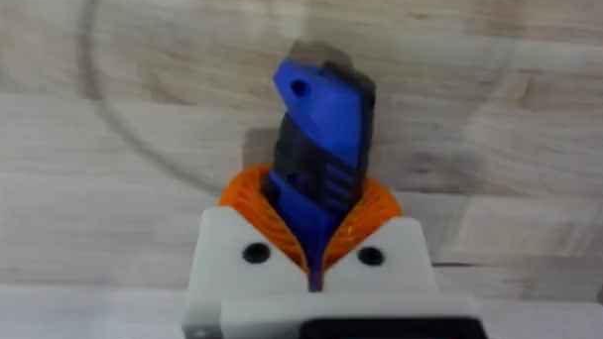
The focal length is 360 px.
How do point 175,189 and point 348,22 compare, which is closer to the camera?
Point 348,22.
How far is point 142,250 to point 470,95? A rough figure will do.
0.21 meters.
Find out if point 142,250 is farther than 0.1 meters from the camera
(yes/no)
Yes.
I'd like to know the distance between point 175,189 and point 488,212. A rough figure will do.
0.19 meters.
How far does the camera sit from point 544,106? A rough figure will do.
0.19 meters.
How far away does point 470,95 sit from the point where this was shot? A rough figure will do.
0.19 meters.
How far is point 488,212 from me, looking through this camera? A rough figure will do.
0.23 meters.
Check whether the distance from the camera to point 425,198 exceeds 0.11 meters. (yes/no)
Yes.
